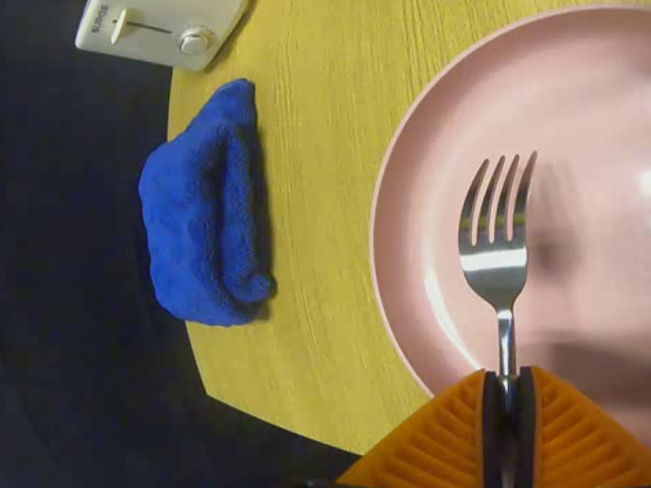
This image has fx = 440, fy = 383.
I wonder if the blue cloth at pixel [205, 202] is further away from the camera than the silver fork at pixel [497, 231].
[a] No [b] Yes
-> b
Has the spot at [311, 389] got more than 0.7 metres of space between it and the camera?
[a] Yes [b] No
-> b
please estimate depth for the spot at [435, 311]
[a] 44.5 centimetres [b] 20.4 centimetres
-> b
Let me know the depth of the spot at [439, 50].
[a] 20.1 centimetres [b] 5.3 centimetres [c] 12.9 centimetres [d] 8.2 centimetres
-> a
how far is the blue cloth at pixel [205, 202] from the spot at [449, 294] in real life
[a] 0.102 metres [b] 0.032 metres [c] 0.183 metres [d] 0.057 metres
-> c
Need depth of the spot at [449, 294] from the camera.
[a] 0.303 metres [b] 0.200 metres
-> b
